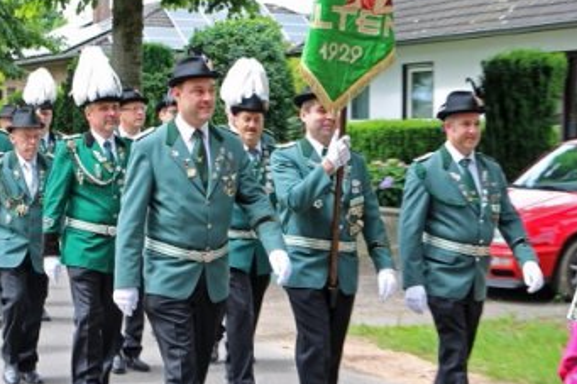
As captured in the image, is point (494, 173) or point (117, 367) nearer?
point (494, 173)

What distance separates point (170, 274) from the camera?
237 inches

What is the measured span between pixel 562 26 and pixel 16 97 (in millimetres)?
19153

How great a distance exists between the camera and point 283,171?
657cm

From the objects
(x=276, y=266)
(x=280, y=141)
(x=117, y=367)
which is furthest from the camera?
(x=280, y=141)

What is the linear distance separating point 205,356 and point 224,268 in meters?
0.48

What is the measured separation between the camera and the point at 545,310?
12108mm

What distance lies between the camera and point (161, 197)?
6.11 m

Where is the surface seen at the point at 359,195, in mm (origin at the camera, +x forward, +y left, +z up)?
(6746, -402, -19)

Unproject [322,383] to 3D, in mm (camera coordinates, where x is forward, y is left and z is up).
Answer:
(6272, -177, -1009)

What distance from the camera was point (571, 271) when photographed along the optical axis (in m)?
12.6

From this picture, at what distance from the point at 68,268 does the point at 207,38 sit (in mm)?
23080

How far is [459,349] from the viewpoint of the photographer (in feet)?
21.4

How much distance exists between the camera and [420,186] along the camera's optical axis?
21.9 ft

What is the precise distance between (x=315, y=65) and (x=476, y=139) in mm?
1013

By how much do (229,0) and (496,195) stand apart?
30.0 ft

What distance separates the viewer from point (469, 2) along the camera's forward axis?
25.7 m

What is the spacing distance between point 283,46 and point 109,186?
24009mm

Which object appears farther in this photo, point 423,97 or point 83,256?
point 423,97

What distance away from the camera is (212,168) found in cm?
618

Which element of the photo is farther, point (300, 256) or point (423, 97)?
point (423, 97)

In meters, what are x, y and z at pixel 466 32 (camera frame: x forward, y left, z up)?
(24.36, -3.62, 3.25)

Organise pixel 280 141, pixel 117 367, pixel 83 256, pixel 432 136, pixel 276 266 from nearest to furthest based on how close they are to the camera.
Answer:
pixel 276 266 → pixel 83 256 → pixel 117 367 → pixel 432 136 → pixel 280 141
